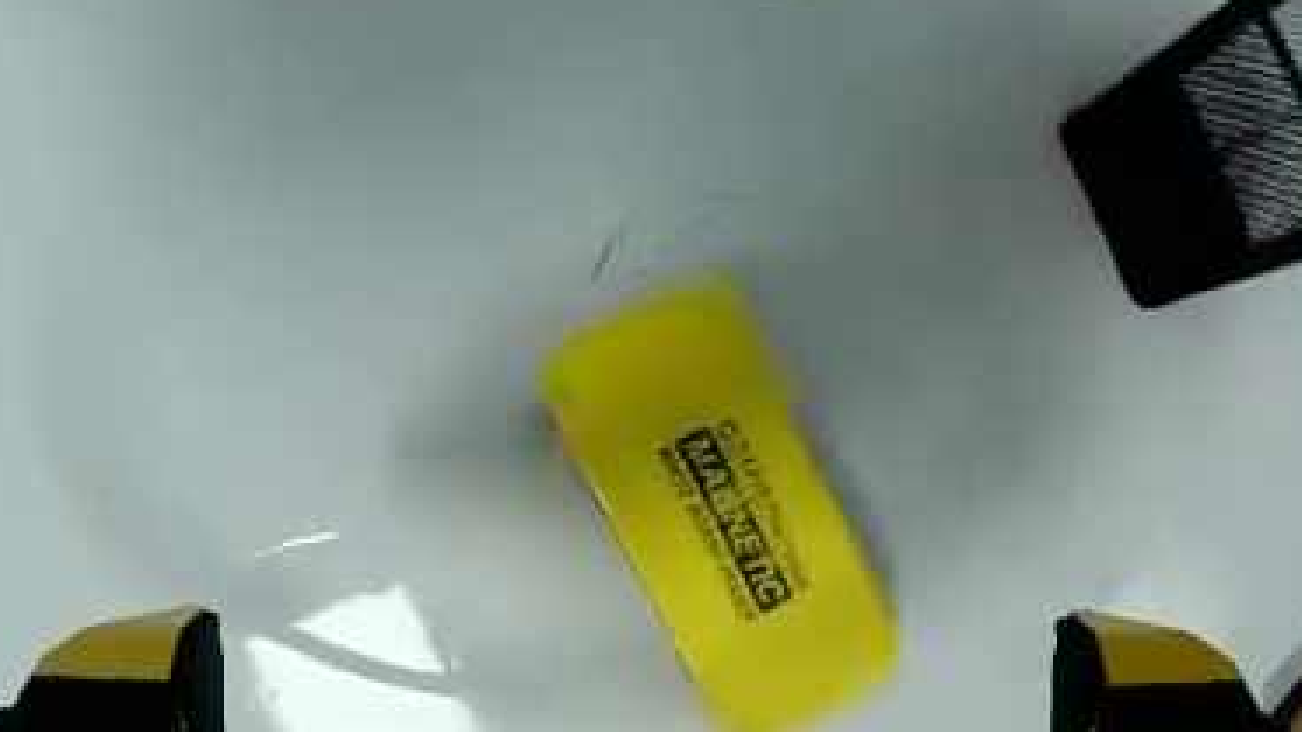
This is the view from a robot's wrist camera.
For my lab report, what is the width of the yellow eraser?
Options: 4.6 cm | 3.1 cm
Answer: 4.6 cm
Distance of the yellow eraser from the lens?
Options: 32.4 cm | 124.5 cm | 16.5 cm | 63.5 cm
Answer: 16.5 cm
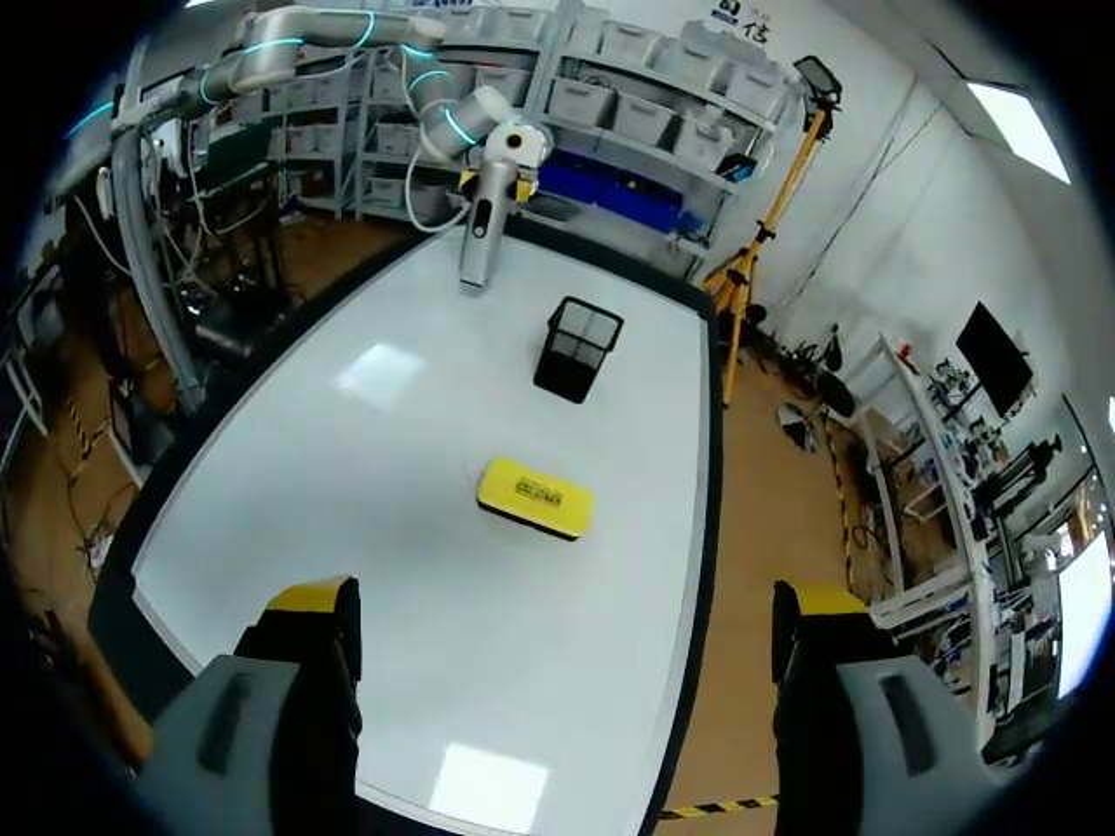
Distance of the yellow eraser from the lens?
Options: 34.3 cm | 17.4 cm
Answer: 34.3 cm
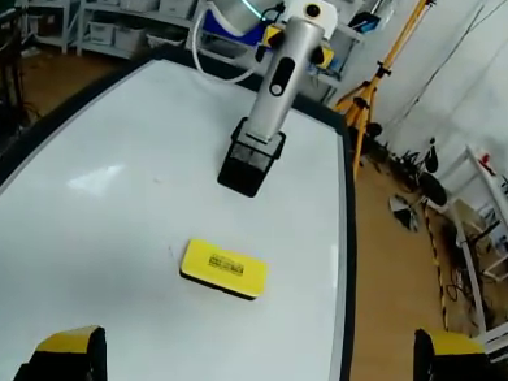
Distance of the yellow eraser seen at column 222, row 269 from the lens?
Options: 72.9 cm | 34.0 cm
Answer: 34.0 cm
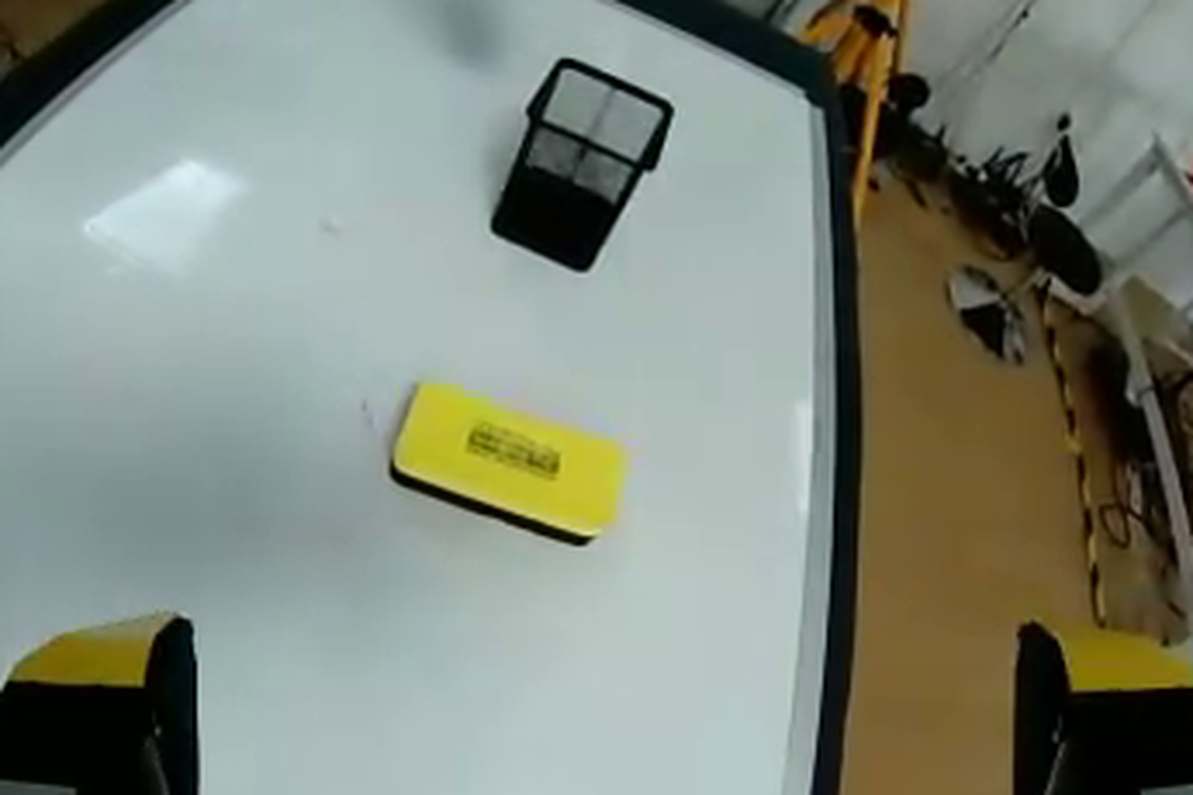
Distance of the yellow eraser from the lens?
Options: 34.0 cm | 55.4 cm | 90.1 cm
Answer: 34.0 cm
